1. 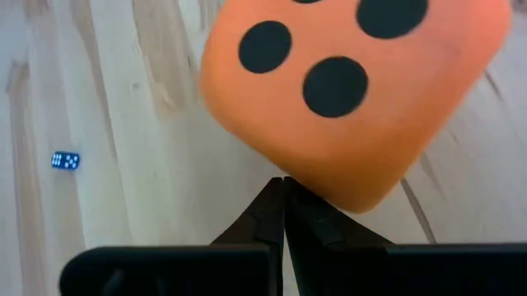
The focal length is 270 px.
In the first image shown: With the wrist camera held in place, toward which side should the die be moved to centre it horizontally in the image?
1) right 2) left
1) right
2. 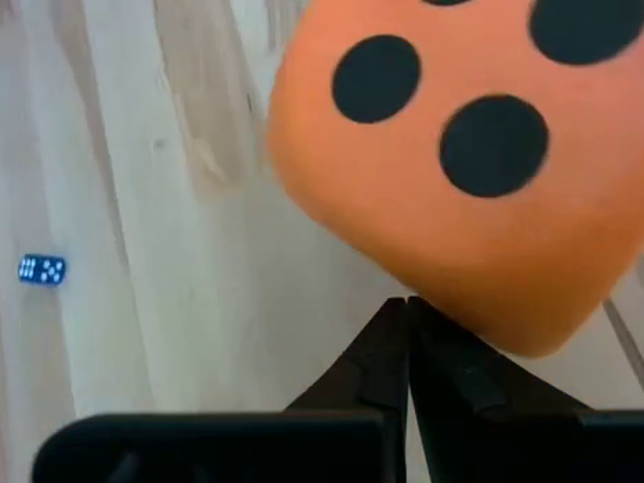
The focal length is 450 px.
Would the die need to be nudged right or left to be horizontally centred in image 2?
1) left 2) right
2) right
